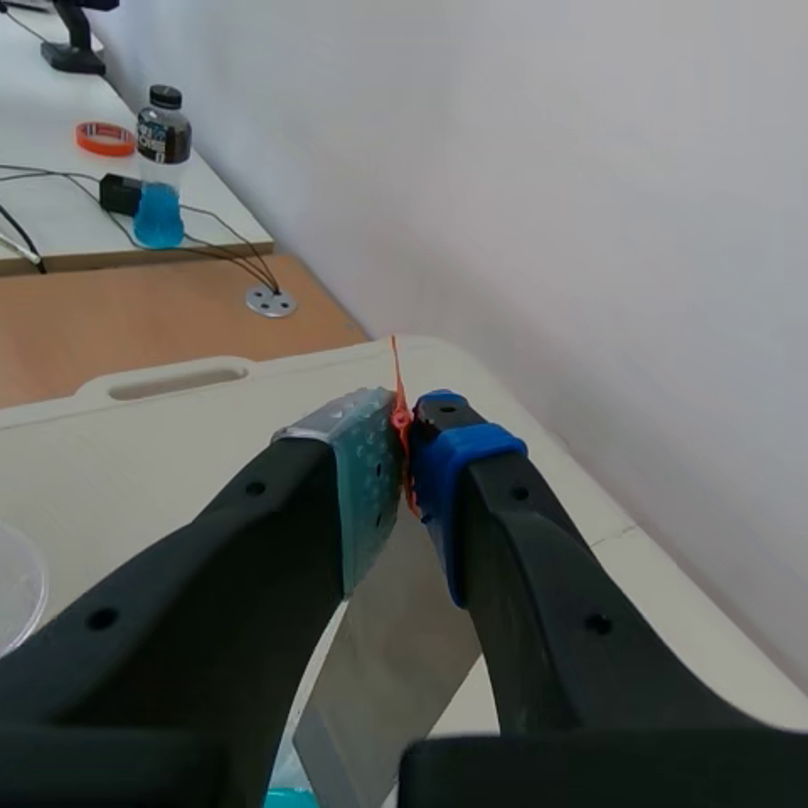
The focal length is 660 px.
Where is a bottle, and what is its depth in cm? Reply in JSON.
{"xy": [164, 130], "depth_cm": 86.7}
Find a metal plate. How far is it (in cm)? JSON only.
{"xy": [268, 303], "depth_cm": 97.5}
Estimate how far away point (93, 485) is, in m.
0.407
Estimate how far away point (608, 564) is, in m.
0.500
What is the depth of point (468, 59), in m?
0.739
